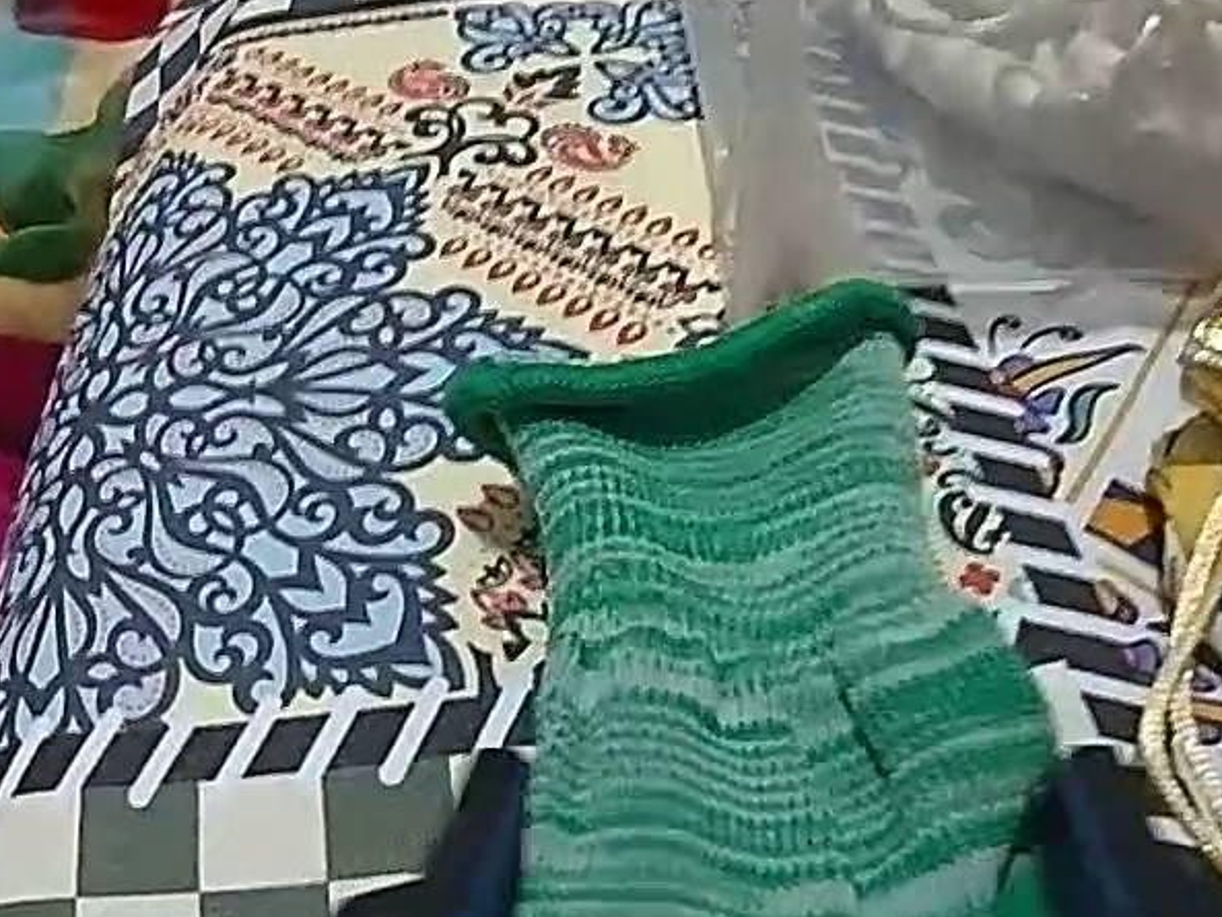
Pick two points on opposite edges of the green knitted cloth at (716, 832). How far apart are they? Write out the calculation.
True span ≈ 4.5 cm
Edge pixels: (525, 845), (1027, 813)
Span in pixels = √((1027 - 525)² + (845 - 813)²) = 503 px
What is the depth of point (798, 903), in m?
0.106
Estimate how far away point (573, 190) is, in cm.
21.2
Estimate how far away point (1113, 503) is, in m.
0.172
